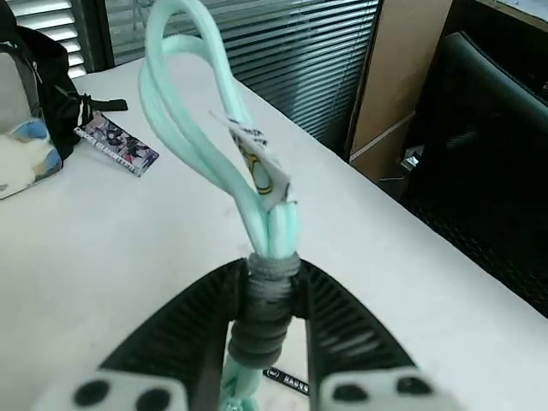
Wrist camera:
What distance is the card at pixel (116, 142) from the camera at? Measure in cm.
50.4
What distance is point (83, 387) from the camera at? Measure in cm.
7.3
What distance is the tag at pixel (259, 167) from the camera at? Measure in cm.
12.5
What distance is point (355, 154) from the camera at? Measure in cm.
126.9
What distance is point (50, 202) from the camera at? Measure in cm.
46.1
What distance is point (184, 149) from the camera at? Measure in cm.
12.2
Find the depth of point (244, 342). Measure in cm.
12.9
